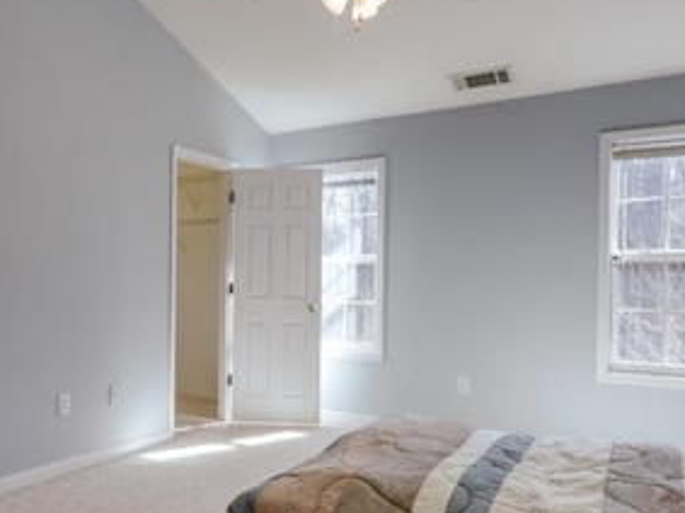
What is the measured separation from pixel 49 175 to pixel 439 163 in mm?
2789

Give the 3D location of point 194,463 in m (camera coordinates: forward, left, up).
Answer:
(4.02, 0.93, -1.28)

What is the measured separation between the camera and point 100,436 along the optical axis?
394 centimetres

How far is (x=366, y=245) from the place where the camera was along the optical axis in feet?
17.9

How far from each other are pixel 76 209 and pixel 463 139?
2.77m

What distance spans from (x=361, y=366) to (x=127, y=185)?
232 centimetres

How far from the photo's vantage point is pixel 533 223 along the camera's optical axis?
15.9 ft

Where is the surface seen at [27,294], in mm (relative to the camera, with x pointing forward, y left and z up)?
(3452, 1733, -206)

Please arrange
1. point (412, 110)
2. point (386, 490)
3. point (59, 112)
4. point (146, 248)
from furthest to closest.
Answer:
point (412, 110), point (146, 248), point (59, 112), point (386, 490)

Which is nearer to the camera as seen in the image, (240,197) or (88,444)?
(88,444)

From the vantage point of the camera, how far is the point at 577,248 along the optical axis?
15.5 feet

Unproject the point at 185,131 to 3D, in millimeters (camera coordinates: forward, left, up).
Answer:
(4752, 1154, 886)

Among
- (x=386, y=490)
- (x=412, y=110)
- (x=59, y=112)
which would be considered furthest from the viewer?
(x=412, y=110)

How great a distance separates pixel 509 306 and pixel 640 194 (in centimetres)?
104

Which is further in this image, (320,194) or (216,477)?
(320,194)

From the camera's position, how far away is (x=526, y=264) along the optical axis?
4.86 meters

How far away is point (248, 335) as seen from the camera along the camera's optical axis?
529 cm

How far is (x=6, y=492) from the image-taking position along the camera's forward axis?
10.6ft

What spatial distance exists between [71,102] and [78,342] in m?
1.41

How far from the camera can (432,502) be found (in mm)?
2009

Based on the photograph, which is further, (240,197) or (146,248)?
(240,197)

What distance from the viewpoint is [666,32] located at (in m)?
4.21

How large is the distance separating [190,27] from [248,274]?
1.89m
